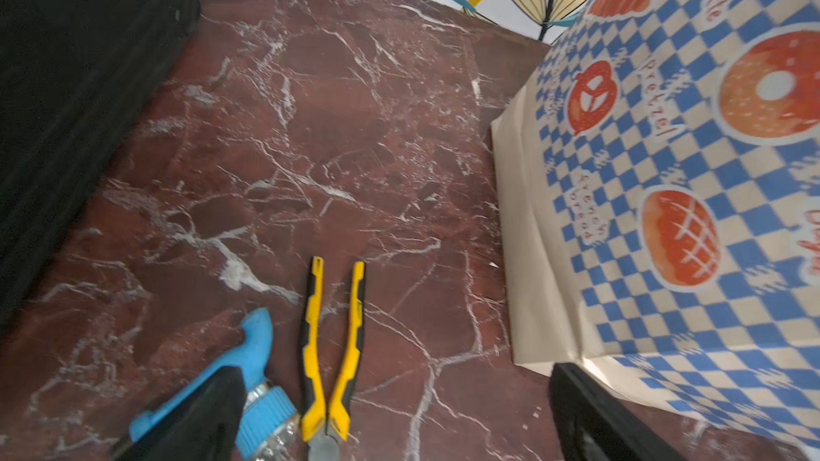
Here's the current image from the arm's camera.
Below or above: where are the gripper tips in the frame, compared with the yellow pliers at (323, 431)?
Above
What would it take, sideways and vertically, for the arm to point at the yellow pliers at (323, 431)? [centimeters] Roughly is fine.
Left 5 cm; down 16 cm
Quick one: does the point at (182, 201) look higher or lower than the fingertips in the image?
Higher
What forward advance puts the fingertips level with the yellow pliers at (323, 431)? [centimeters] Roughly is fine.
Roughly 7 cm
